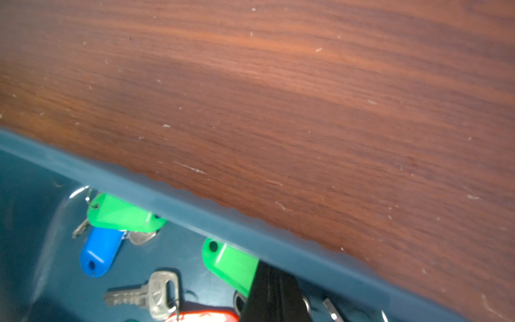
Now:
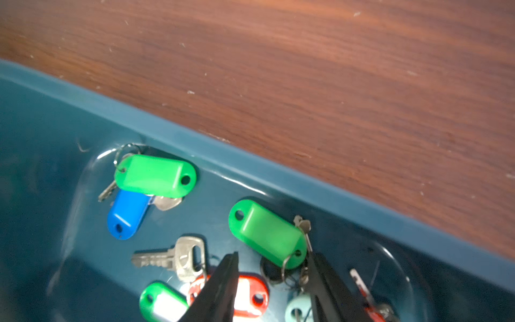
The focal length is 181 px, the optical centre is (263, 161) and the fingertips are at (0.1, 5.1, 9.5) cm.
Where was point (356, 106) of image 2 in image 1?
[322, 134]
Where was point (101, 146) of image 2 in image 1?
[75, 182]
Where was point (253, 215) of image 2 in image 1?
[225, 247]
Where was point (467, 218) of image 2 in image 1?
[435, 240]
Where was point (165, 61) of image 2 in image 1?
[142, 97]
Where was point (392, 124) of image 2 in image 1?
[357, 151]
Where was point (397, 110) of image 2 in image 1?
[361, 137]
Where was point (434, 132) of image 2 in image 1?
[397, 157]
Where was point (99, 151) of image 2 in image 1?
[73, 188]
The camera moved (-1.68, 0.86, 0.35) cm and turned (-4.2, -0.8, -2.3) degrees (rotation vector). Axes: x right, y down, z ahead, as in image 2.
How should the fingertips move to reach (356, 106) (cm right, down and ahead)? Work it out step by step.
Match in image 1: (322, 134)
Lens distortion: small
With the camera's turn undone = (322, 134) rotated by (4.2, 0.8, 2.3) degrees = (327, 123)
Shift in x = 327 − 356 = -29 px
Pixels from centre = 327 − 263 = 64 px
Depth = (focal length × move right − pixels from centre × move ahead) ÷ shift = (181 × (-1.68) − 64 × 0.35) ÷ (-29) = (-304.08 − 22.4) ÷ (-29) = -326.48 ÷ (-29) = 11.3 cm
Right of the camera ≈ 5.8 cm
Down from the camera ≈ -3.2 cm
From the fingertips = (right, down, depth) − fingertips = (5.8, -3.2, 11.3) − (0.1, 5.1, 9.5) = (5.7, -8.3, 1.8) cm
Between the fingers? no
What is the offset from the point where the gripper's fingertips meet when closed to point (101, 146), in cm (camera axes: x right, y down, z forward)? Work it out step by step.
Match in image 1: (75, 182)
Lens distortion: small
With the camera's turn undone = (75, 182) rotated by (4.2, 0.8, 2.3) degrees = (81, 161)
Shift in x = 81 − 101 = -20 px
Pixels from centre = 81 − 263 = -182 px
Depth = (focal length × move right − pixels from centre × move ahead) ÷ shift = (181 × (-1.68) − (-182) × 0.35) ÷ (-20) = (-304.08 − (-63.7)) ÷ (-20) = -240.38 ÷ (-20) = 12.0 cm
Right of the camera = (x − centre x) × depth ÷ focal length = (101 − 263) × 12.0 ÷ 181 = -10.7 cm
Down from the camera = (y − centre y) × depth ÷ focal length = (146 − 161) × 12.0 ÷ 181 = -1.0 cm
From the fingertips = (right, down, depth) − fingertips = (-10.7, -1.0, 12.0) − (0.1, 5.1, 9.5) = (-10.8, -6.1, 2.5) cm
Between the fingers? no
